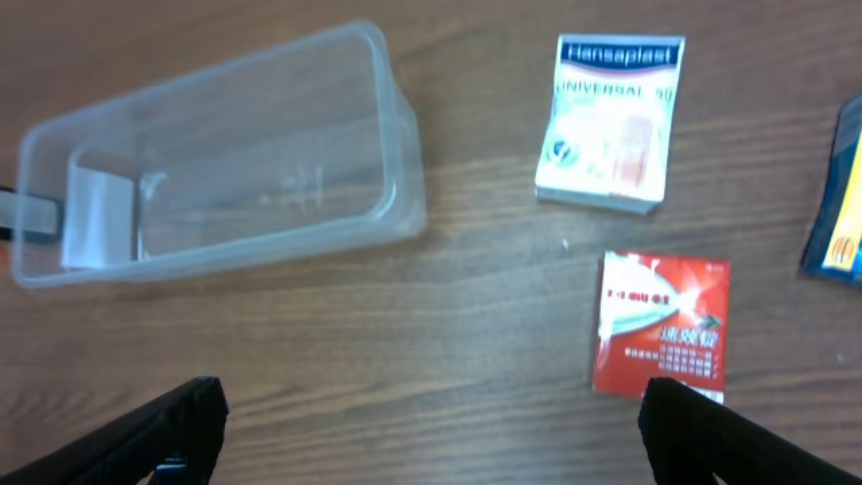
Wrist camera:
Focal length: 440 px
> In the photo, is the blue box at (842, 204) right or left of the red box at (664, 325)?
right
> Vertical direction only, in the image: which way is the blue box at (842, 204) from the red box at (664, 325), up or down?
up
